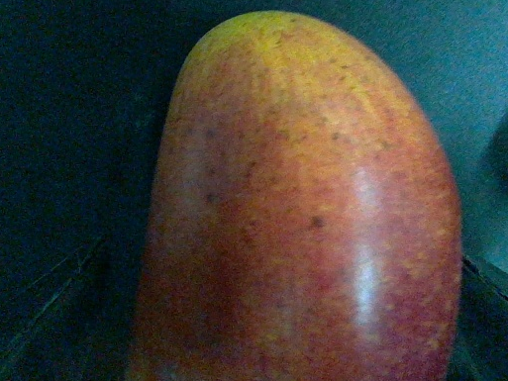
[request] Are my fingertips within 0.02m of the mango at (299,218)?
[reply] No.
